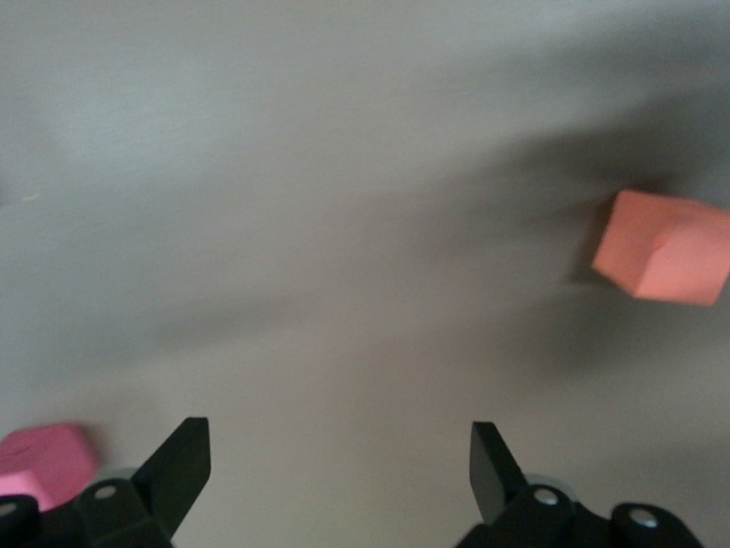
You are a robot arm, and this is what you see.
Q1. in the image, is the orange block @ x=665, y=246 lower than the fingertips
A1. no

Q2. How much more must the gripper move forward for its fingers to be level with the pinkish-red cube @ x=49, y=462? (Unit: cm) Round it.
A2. 20 centimeters

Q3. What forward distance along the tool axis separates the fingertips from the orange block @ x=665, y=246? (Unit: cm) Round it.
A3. 13 centimeters

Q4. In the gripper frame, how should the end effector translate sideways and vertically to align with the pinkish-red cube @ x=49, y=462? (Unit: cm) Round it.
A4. 26 centimeters to the left, 11 centimeters down

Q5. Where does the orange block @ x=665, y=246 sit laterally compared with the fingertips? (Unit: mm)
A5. 205 millimeters to the right

